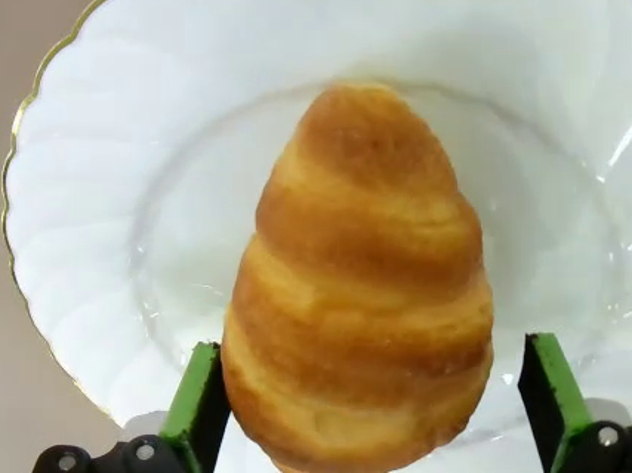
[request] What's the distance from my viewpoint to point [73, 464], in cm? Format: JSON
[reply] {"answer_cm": 9.4}
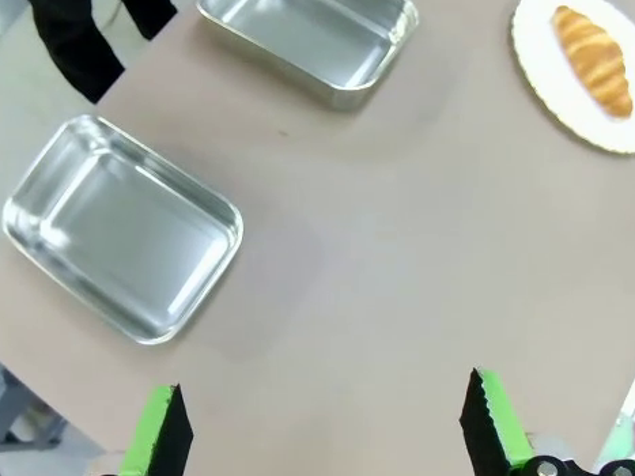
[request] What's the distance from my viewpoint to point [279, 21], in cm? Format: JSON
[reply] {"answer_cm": 46.0}
